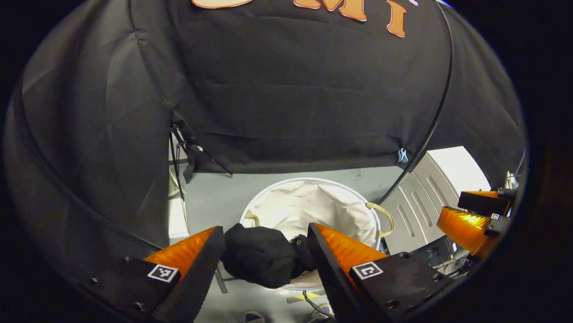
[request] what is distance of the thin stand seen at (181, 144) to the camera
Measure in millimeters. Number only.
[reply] 790
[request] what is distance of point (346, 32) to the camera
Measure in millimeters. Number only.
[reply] 510
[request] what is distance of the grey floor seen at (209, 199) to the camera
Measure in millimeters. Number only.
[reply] 928
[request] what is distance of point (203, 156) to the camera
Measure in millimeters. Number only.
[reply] 944
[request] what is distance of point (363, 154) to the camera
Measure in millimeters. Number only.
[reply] 1106
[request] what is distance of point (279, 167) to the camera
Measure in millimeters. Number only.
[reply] 1129
